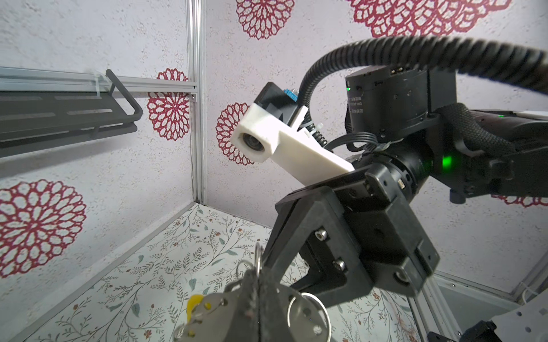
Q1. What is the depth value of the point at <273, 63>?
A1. Around 57 cm.

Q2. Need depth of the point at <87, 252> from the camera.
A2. The depth is 47 cm.

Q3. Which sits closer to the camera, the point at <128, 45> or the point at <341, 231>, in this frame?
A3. That would be the point at <341, 231>.

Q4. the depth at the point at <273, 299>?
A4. That's 7 cm.

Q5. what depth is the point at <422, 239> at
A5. Roughly 11 cm from the viewpoint.

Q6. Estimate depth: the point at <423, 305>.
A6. Estimated at 47 cm.

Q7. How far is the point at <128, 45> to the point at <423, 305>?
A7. About 92 cm apart.

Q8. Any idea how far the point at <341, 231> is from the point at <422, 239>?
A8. It comes to 4 cm.

